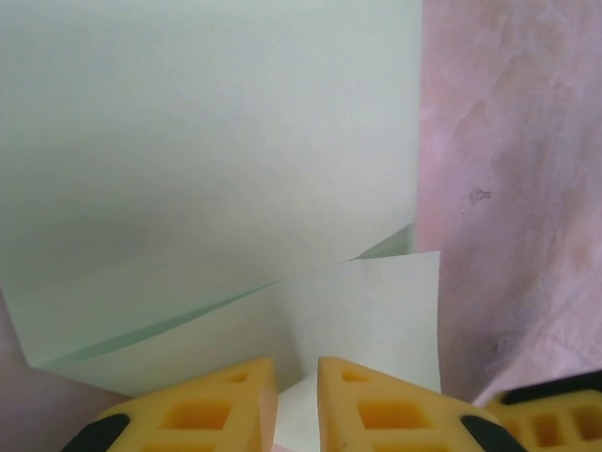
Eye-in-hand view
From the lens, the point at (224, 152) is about 77 mm away.
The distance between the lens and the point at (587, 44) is 172 mm.
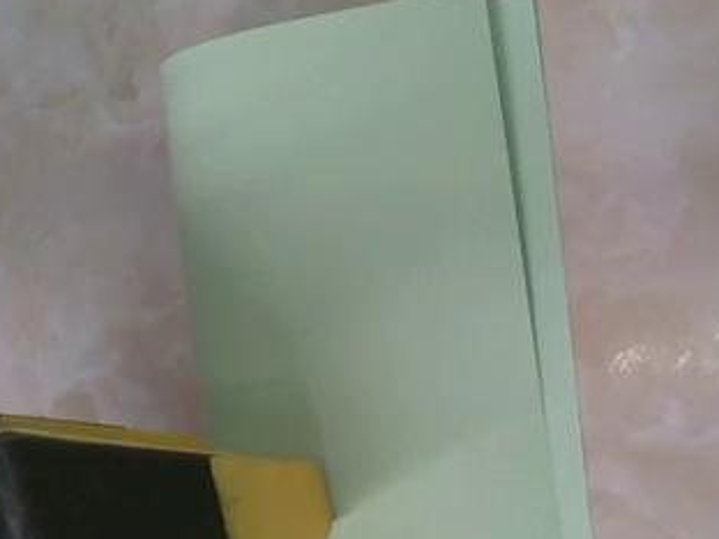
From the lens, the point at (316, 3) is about 223 mm away.
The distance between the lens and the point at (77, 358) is 288 mm.
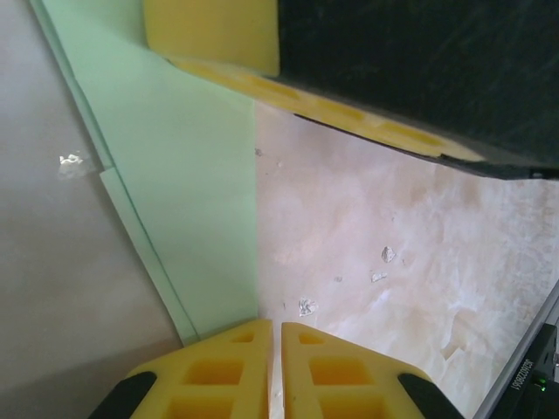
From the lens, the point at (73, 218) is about 63 mm away.
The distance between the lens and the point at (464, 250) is 188 mm.
